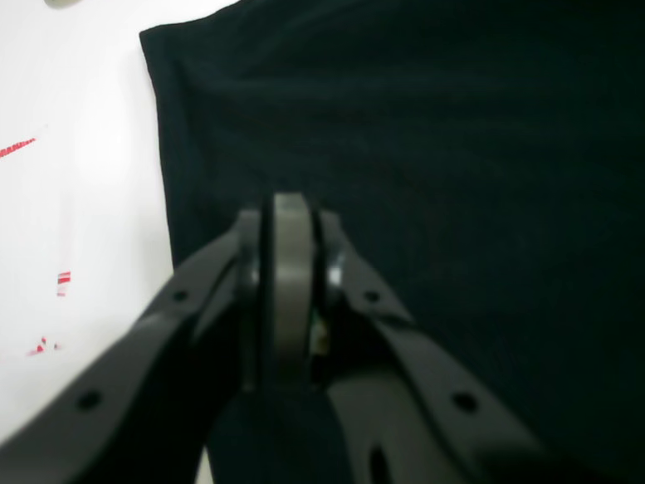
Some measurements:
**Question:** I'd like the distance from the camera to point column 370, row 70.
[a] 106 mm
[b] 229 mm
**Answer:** [b]

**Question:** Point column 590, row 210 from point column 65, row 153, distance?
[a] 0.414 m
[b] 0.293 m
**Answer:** [b]

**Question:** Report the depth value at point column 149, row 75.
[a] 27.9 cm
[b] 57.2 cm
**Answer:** [a]

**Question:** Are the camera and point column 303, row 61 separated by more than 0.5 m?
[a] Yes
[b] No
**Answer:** [b]

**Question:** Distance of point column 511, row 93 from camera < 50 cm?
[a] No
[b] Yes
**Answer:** [b]

